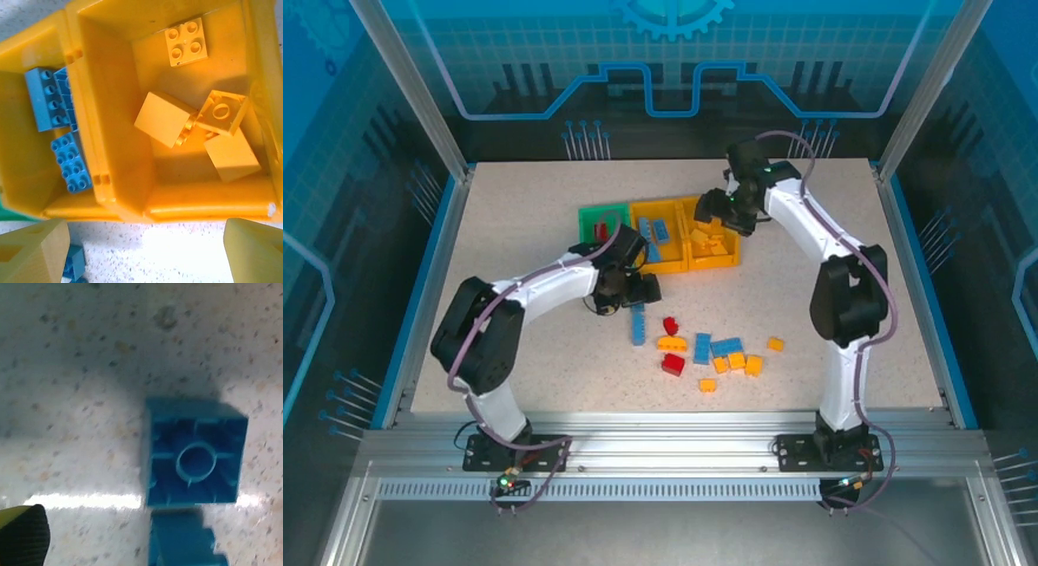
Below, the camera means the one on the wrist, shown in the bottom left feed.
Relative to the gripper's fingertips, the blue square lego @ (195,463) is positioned 0.0 inches right, 0.1 inches up and 0.9 inches forward.
